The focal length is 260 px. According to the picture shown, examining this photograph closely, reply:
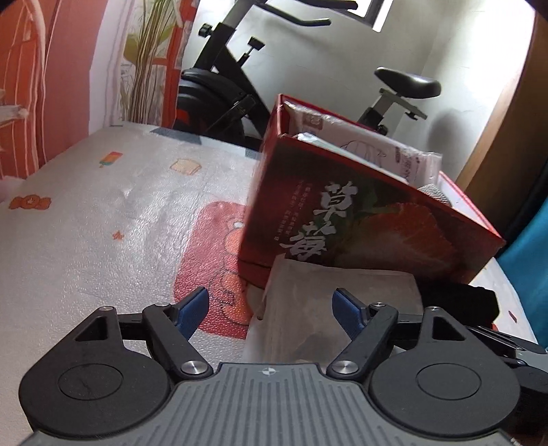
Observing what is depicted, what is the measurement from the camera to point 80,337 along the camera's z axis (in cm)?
6.6

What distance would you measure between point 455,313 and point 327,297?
0.501 feet

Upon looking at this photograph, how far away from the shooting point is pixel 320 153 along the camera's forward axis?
0.585 feet

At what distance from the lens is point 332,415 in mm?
43

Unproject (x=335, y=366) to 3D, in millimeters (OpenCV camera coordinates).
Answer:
(18, 36, 60)

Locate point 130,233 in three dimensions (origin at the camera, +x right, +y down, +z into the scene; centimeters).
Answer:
(-13.8, 0.2, 22.8)

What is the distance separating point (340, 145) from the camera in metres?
0.342

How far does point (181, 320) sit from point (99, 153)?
1.139 feet

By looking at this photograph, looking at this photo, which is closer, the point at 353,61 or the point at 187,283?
the point at 187,283

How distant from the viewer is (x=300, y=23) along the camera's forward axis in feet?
2.491

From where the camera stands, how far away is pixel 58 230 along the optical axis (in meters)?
0.193

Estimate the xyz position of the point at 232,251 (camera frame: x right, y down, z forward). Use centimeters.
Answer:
(-3.8, 2.0, 25.8)

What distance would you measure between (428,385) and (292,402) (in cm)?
3.4

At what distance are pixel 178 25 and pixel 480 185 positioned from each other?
3.100 ft

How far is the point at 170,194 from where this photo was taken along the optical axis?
0.296 meters

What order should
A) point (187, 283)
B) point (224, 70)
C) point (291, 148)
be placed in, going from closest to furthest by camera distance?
point (291, 148), point (187, 283), point (224, 70)

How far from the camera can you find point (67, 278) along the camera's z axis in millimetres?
165

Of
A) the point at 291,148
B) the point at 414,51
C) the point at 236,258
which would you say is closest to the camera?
the point at 291,148

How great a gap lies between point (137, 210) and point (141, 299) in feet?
0.379

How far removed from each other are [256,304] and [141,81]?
536 mm

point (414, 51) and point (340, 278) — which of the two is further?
point (414, 51)

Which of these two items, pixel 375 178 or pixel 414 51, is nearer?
pixel 375 178

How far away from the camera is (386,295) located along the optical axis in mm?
205
